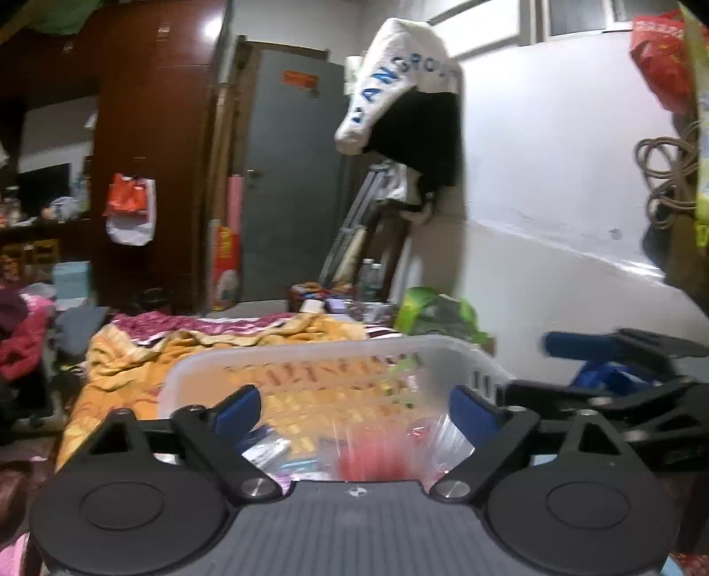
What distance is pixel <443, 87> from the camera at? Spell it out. forty-two inches
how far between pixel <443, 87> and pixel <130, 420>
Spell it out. fifty-six inches
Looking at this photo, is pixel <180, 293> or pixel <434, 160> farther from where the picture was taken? pixel <180, 293>
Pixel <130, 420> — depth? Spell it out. three inches
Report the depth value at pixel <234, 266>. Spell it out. ninety-two inches
